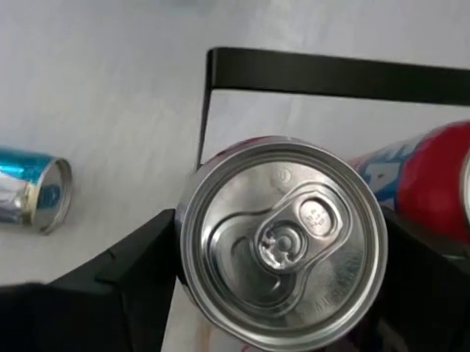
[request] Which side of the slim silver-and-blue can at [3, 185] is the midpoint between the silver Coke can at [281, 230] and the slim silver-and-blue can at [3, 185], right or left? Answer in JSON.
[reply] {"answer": "right"}
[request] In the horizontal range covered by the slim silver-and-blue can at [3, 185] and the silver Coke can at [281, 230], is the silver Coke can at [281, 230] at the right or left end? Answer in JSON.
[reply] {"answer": "right"}
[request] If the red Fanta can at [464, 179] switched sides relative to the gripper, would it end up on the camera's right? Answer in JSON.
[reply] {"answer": "no"}
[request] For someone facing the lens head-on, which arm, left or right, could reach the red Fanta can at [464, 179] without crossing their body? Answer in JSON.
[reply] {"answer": "left"}
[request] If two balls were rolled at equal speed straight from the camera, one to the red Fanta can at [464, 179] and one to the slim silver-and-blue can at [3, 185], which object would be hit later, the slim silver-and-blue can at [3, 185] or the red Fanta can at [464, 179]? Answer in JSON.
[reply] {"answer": "the slim silver-and-blue can"}
